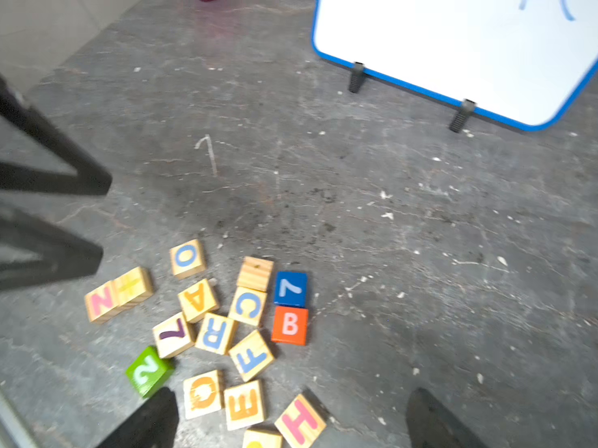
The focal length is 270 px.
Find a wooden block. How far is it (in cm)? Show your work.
Location: (245, 411)
Opposite edges: (225, 407), (262, 402)
Span in pixels = sqrt((262 - 225)**2 + (407 - 402)**2) = 37 px
Actual span ~ 3.1 cm
Distance from the camera = focal length * actual span / span in pixels = 270 * 3.1 / 37 = 22.6 cm
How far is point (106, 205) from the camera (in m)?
0.339
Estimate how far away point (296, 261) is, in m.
0.283
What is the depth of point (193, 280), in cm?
28.7
